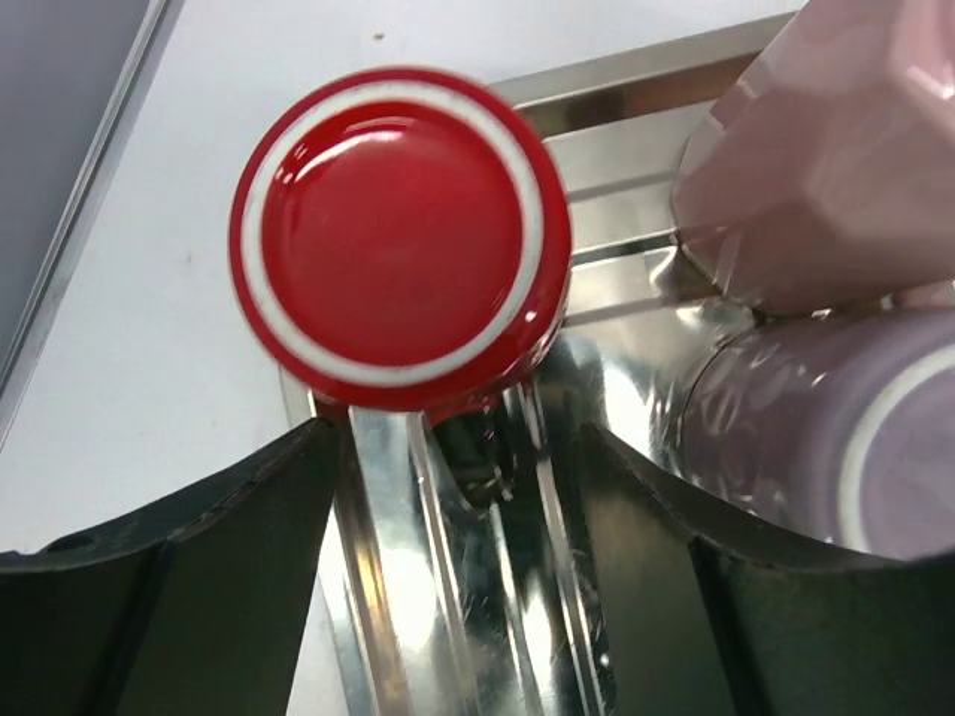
To pick up the red mug at pixel 399,227, how wide is it across?
=> Approximately 8.1 centimeters.
Now determine: the red mug at pixel 399,227 or the tray at pixel 466,607, which is farther from the camera?
=> My answer is the tray.
